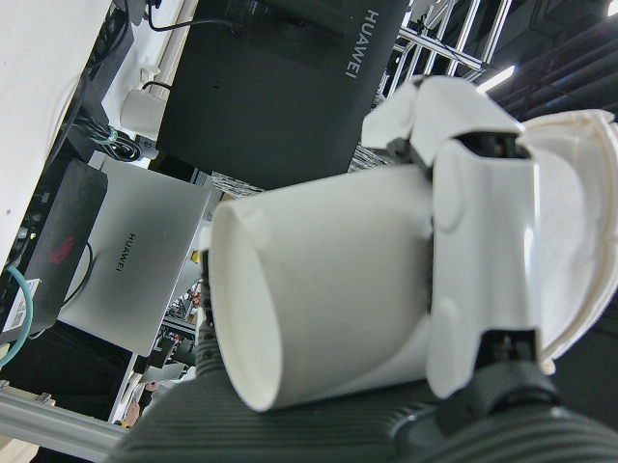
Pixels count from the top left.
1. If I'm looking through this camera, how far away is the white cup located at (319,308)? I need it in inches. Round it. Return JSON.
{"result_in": 4}
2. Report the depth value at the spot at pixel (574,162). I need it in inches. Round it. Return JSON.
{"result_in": 5}
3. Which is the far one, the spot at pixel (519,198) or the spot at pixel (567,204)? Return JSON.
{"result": "spot at pixel (567,204)"}
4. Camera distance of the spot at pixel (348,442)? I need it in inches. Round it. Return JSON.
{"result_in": 4}
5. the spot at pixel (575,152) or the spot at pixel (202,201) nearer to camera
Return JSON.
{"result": "spot at pixel (575,152)"}
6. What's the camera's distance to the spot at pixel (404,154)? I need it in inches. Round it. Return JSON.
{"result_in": 5}
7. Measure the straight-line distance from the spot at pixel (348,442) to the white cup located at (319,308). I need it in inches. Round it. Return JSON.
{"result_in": 1}
